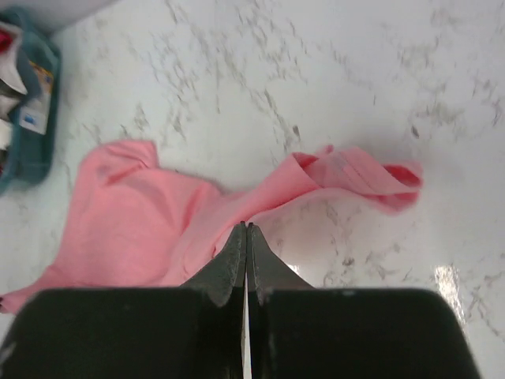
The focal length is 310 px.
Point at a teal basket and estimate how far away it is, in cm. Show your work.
Pixel: (27, 166)
Endpoints: (30, 20), (30, 185)
Size in the image = 185 - 20 = 165 px
Actual size ≈ 30.7 cm
Depth = focal length · actual size / size in the image = 310 · 30.7 / 165 = 57.7 cm
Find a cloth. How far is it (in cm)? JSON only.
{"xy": [146, 224], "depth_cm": 44.2}
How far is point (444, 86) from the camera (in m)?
0.307
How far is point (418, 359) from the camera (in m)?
0.030
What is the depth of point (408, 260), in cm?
30.1
